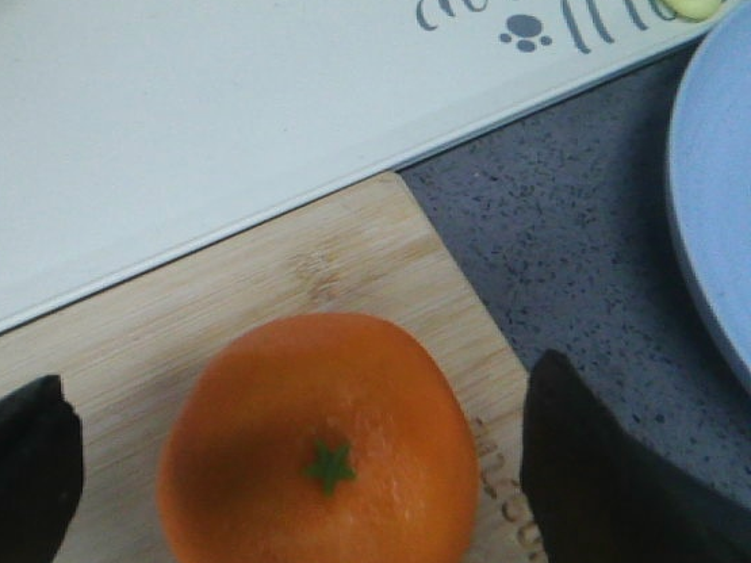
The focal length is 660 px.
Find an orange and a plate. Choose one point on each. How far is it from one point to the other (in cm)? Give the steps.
Orange: at (320, 470), depth ~ 13.1 cm
Plate: at (711, 125), depth ~ 24.2 cm
Offset in the image plane ~ 17.0 cm
Depth offset = 24.2 - 13.1 = 11.1 cm
Straight-line distance = sqrt(offset in the image plane**2 + depth offset**2) = sqrt(17.0**2 + 11.1**2) = 20.3 cm
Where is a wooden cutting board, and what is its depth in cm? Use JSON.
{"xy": [130, 348], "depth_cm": 20.2}
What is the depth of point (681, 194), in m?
0.216
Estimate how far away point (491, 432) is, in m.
0.196
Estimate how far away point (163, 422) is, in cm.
19.4
